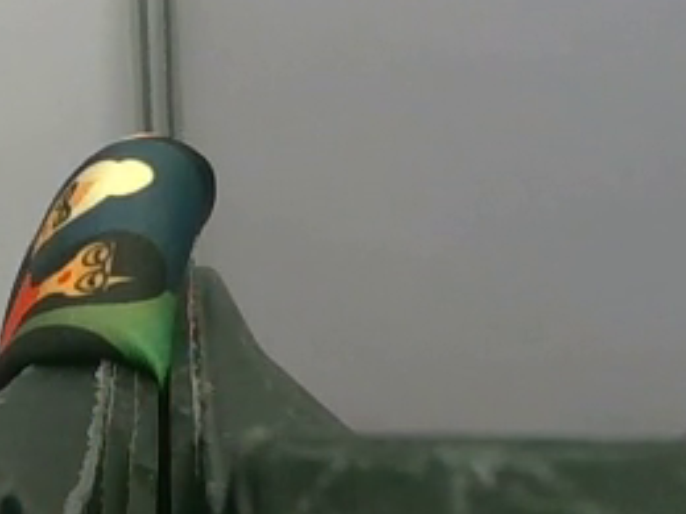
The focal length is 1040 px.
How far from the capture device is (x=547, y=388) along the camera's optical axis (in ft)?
2.658

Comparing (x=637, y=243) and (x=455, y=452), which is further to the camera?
(x=637, y=243)

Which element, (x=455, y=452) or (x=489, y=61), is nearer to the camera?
(x=455, y=452)

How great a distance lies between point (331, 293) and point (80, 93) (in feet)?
0.863

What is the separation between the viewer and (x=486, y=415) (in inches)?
33.45

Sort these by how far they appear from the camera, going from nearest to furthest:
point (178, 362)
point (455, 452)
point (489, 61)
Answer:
point (455, 452) → point (178, 362) → point (489, 61)

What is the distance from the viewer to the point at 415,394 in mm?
874

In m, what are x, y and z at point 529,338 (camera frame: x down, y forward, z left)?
(0.058, 0.799, -0.133)

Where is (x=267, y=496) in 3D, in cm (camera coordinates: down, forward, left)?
(0.9, 3.9, 0.3)

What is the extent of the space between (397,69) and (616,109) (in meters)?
0.152

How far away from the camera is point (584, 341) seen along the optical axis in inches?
30.61

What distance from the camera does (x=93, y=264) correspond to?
5.05 inches

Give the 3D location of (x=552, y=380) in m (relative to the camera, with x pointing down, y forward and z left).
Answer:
(0.089, 0.805, -0.151)

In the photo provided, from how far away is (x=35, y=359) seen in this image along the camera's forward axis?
0.339 ft

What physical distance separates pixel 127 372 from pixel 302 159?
72.6 centimetres

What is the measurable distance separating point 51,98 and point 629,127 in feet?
1.328

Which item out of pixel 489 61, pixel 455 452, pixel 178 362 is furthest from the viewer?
pixel 489 61

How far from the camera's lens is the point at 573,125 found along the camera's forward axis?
710 millimetres

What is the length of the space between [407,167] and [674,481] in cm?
75.1

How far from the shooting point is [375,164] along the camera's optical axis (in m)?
0.794

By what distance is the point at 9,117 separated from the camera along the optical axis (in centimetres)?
72.2

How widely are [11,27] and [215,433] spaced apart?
2.216 ft
